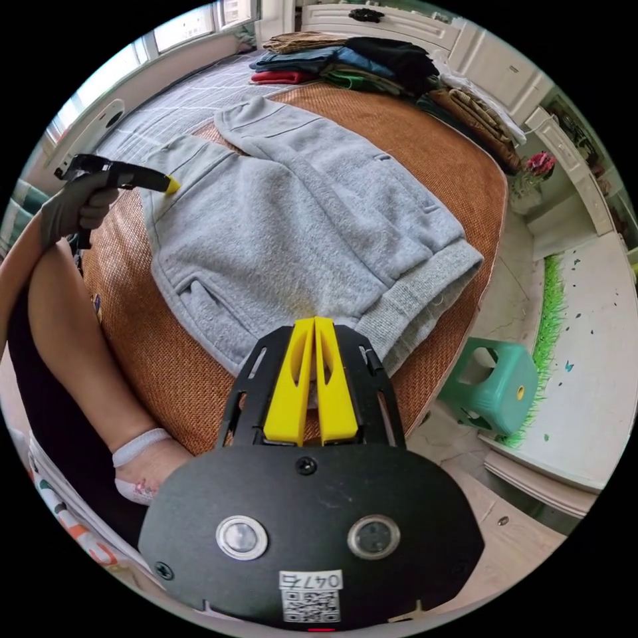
The camera sees the spot at (x=307, y=305) at a depth of 6.7 inches.
The spot at (x=252, y=314) lies at roughly 6.4 inches from the camera.
Measured from the camera, the spot at (x=218, y=308) is 6.4 inches away.
From the spot at (x=187, y=231) to the spot at (x=219, y=193) it is 2.7 inches.
From the spot at (x=218, y=308) to the spot at (x=252, y=314) it is 1.5 inches.
